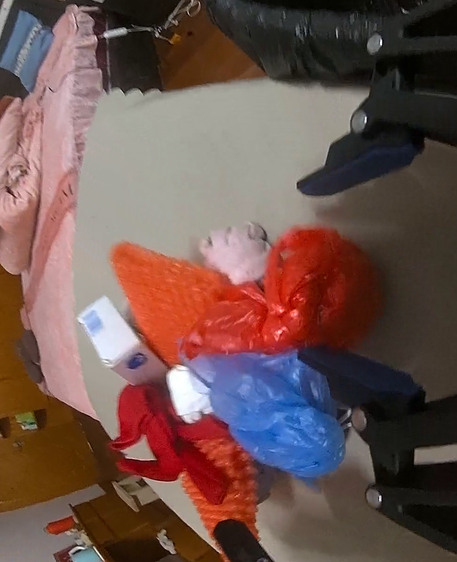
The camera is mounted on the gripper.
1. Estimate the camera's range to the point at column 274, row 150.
Approx. 0.160m.
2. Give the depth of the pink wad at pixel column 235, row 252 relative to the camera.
Approx. 0.148m.
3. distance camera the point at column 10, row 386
Approx. 2.188m.
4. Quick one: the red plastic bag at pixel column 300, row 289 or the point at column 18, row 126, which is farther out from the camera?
The point at column 18, row 126.
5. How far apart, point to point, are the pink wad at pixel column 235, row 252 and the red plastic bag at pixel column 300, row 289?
Approx. 0.052m.
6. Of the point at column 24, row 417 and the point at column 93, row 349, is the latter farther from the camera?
No.
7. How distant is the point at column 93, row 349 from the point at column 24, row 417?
Approx. 3.036m.
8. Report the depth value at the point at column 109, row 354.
Approx. 0.175m.
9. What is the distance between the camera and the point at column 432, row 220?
Approx. 0.105m.
